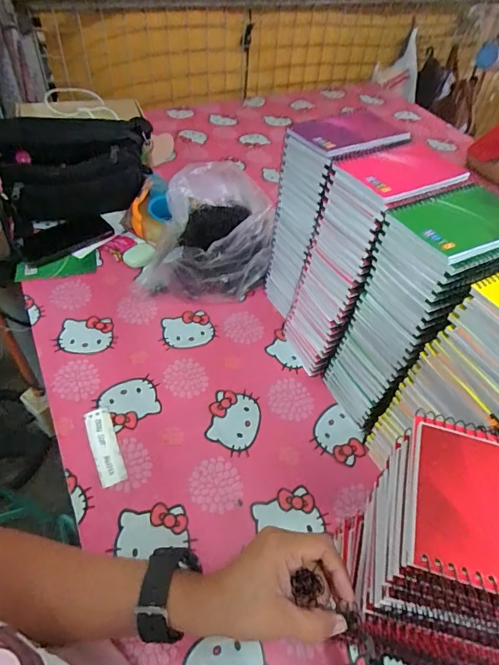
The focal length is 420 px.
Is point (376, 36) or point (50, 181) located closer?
point (50, 181)

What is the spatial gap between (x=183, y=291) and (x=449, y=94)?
1.406m

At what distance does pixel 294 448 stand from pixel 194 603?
269mm

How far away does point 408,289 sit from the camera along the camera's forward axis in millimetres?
414

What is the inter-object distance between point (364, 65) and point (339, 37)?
14.0cm

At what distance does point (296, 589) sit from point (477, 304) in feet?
0.878

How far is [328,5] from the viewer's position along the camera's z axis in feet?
4.155

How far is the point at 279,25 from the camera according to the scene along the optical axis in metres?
1.240

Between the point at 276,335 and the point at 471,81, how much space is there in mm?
1599

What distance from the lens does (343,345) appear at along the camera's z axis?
0.551m

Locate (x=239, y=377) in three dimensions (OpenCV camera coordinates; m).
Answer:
(-0.014, 0.066, 0.613)

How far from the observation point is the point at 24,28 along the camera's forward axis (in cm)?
119.6

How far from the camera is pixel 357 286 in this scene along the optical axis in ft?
1.625

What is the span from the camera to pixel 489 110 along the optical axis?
1806 millimetres

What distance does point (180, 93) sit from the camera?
1.256 meters

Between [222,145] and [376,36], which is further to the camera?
[376,36]

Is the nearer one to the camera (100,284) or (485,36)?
(100,284)

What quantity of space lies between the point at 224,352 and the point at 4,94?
949 mm

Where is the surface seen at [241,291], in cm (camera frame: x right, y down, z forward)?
(-1.4, -6.7, 69.7)

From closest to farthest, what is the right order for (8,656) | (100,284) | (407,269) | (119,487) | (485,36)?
(8,656)
(407,269)
(119,487)
(100,284)
(485,36)

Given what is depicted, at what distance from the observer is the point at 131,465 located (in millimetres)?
518

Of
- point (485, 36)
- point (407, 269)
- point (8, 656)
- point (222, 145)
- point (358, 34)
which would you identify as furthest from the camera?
point (485, 36)

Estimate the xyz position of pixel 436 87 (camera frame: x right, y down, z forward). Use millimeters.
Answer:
(671, -879, 1516)
